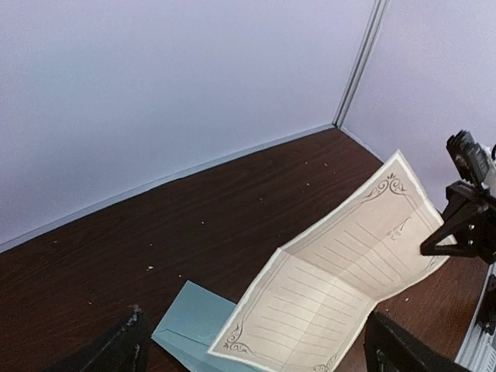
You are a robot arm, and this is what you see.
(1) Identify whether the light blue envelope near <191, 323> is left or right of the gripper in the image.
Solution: Left, that's it.
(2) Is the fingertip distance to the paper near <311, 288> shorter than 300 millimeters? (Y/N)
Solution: Y
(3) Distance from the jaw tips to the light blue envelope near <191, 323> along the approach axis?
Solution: Still 0.186 meters.
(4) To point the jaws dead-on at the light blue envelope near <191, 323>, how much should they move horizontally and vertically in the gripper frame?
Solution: It's 0.102 meters to the left and 0.248 meters down in the gripper's frame.
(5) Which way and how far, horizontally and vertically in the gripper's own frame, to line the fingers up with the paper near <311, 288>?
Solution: The sideways and vertical offset from the gripper's axis to the paper near <311, 288> is 0.055 meters to the right and 0.107 meters down.
